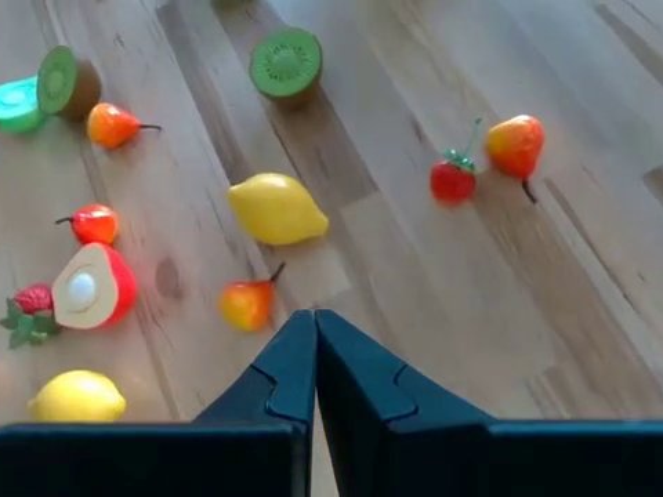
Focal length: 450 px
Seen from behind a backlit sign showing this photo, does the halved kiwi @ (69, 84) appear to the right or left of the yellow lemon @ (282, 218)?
right
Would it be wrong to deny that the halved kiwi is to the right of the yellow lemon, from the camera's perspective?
no
